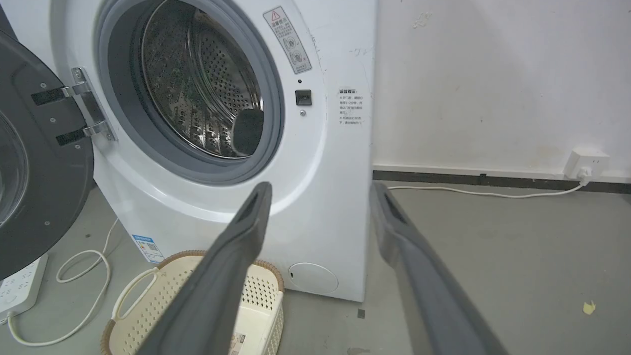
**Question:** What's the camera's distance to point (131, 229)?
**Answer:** Roughly 63.8cm from the viewpoint.

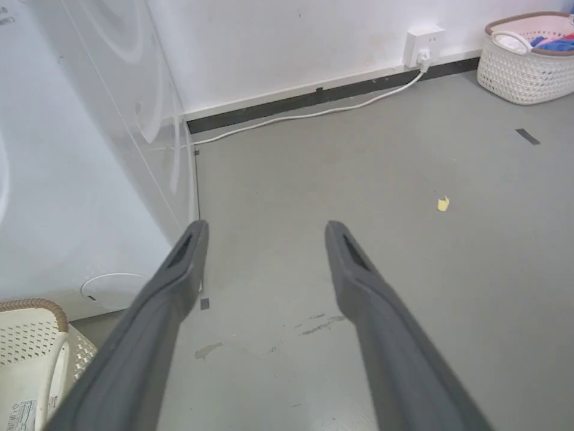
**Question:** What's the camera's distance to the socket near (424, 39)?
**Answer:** Roughly 88.4cm from the viewpoint.

